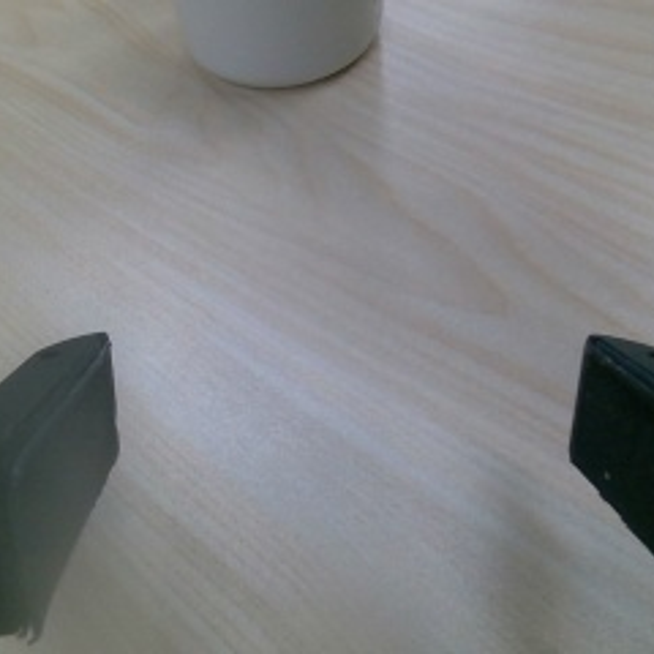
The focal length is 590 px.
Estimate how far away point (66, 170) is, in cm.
18.6
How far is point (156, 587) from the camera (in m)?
0.12
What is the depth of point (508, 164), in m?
0.17
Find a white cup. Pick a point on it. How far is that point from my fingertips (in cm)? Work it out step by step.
Where the fingertips would meet: at (337, 360), depth: about 11.2 cm
White cup: at (265, 42), depth: about 17.9 cm
Forward = object depth - fingertip depth = 17.9 - 11.2 = 6.7 cm
Right of the fingertips: about -1.6 cm
Down from the fingertips: about -9.2 cm
Total distance = sqrt(forward^2 + right^2 + down^2) = sqrt(6.7^2 + (-1.6)^2 + (-9.2)^2) = 11.5 cm
